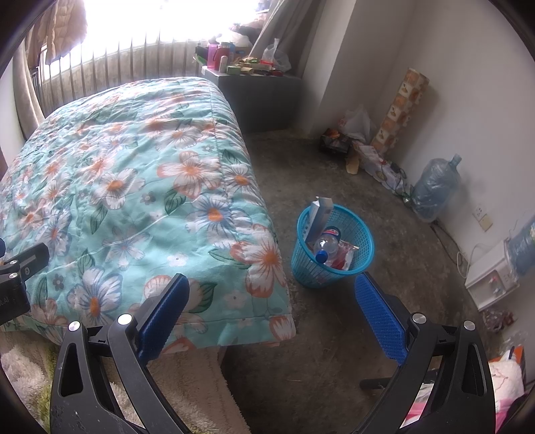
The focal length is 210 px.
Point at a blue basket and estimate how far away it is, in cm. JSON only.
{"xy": [311, 273], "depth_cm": 58.4}
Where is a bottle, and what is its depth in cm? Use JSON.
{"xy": [326, 247], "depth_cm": 54.6}
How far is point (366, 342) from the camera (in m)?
0.587
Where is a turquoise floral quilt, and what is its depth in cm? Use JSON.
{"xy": [136, 186], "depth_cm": 19.3}
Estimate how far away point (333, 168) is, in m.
1.175
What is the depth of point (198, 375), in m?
0.155
